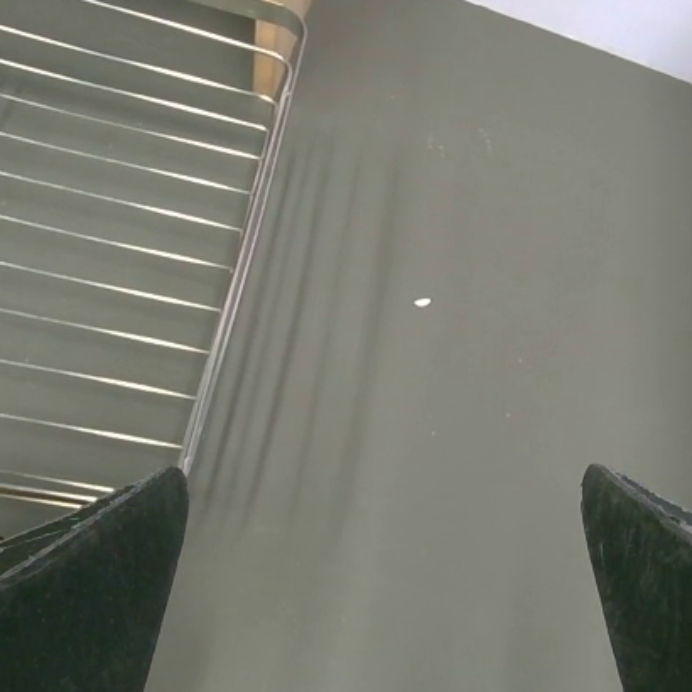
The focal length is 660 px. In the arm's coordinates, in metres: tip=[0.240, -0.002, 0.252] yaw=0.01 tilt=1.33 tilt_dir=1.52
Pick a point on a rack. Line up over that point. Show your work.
Rack: pixel (71, 139)
Where the gripper would land: (289, 613)
Offset right in the picture ≈ -0.169 m
Offset up in the picture ≈ 0.301 m
Picture right, in the arm's axes = (cos(yaw), sin(yaw)) = (cos(0.01), sin(0.01)) = (1.000, 0.010)
Picture up, in the arm's axes = (-sin(yaw), cos(yaw)) = (-0.010, 1.000)
Move = offset right × picture right + offset up × picture up = -0.169 × (1.000, 0.010) + 0.301 × (-0.010, 1.000) = (-0.172, 0.299) m
New position = tip + move = (0.240, -0.002) + (-0.172, 0.299) = (0.068, 0.297) m
Length of the move = √((-0.172)² + 0.299²) = 0.345 m
Lined up before the move (within 0.02 m)? 0.345 ≥ 0.02, so no
